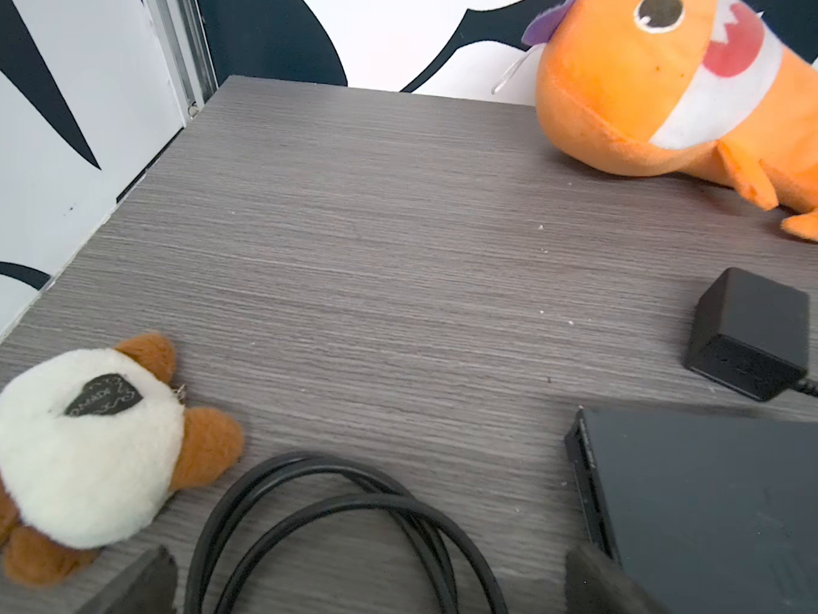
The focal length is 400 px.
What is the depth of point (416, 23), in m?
0.368
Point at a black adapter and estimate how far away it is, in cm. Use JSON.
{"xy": [750, 328], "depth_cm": 17.8}
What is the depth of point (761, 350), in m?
0.172
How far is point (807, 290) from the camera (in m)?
0.228
